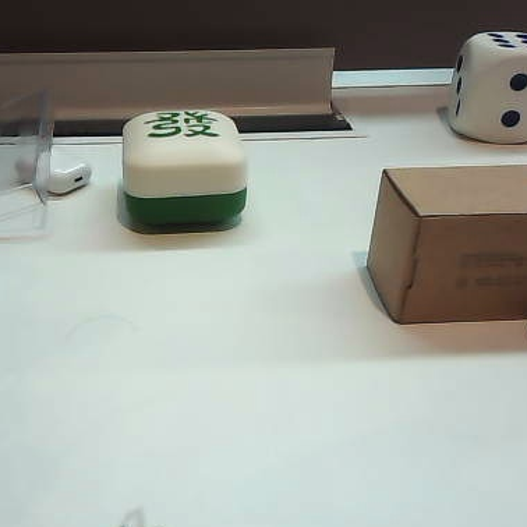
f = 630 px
Of the large die and the box, the shallower in depth is the box.
The white-and-green case has a width of 8 cm.
